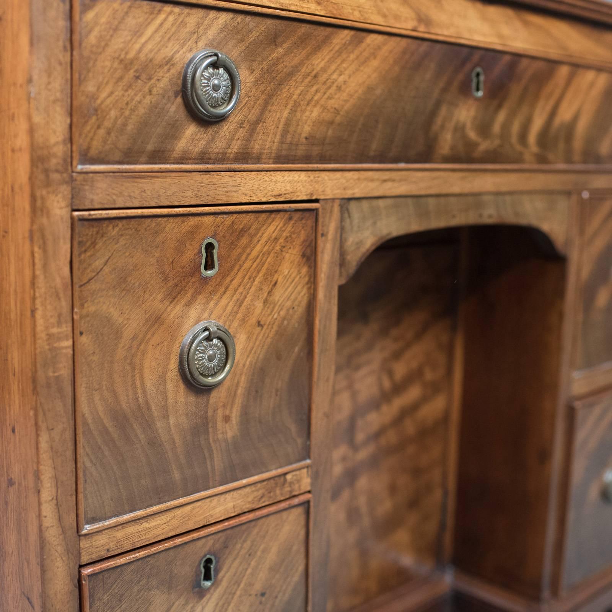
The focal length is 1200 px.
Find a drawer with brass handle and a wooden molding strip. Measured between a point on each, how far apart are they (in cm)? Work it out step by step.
Drawer with brass handle: at (190, 351), depth ≈ 79.6 cm
Wooden molding strip: at (193, 515), depth ≈ 82.2 cm
Gap in the image plane ≈ 11.3 cm
Depth gap = 82.2 - 79.6 = 2.6 cm
Distance = √(gap in the image plane² + depth gap²) = √(11.3² + 2.6²) = 11.6 cm
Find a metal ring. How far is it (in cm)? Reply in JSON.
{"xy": [196, 90], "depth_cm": 76.6}
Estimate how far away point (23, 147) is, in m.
0.718
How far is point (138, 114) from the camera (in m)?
0.751
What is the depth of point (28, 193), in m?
0.721
